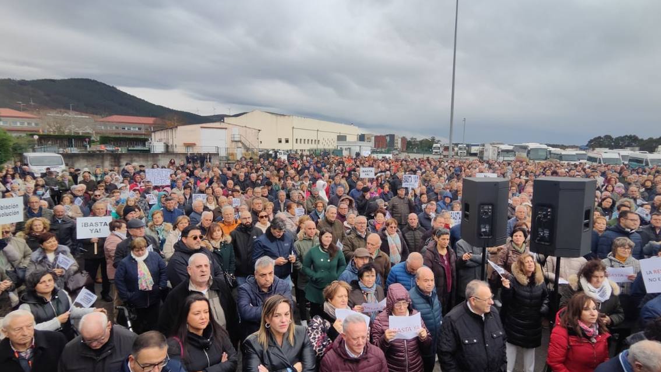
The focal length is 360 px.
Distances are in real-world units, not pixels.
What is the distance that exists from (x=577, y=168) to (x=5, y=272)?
24.3 metres

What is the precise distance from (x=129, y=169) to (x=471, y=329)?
51.7 feet

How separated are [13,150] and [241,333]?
1779 cm

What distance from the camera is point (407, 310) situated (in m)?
3.45

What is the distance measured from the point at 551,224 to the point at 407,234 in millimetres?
3191

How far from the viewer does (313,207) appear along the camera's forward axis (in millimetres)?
10172

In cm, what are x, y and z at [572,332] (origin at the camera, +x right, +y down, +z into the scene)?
(224, 136, 325)

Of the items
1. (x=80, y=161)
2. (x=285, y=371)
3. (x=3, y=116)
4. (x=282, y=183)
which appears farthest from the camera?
(x=3, y=116)

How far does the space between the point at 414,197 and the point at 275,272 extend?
6.58m

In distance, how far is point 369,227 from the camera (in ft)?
24.4

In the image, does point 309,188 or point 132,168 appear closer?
point 309,188

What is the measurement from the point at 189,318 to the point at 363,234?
3.58 meters

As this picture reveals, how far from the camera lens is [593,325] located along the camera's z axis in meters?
3.26

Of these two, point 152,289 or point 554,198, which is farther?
point 152,289

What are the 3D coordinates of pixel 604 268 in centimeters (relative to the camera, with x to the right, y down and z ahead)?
(306, 92, 391)

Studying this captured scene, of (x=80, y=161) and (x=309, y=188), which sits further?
(x=80, y=161)

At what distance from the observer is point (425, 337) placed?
3.42m

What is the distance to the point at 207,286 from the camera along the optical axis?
3.82m

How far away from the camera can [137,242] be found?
473 cm

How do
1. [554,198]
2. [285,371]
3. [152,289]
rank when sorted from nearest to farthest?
[285,371]
[554,198]
[152,289]

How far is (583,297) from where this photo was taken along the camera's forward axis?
3.19 m

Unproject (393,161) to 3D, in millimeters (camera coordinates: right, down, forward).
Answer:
(4545, -1770, 25833)

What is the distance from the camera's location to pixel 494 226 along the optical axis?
4.51 meters
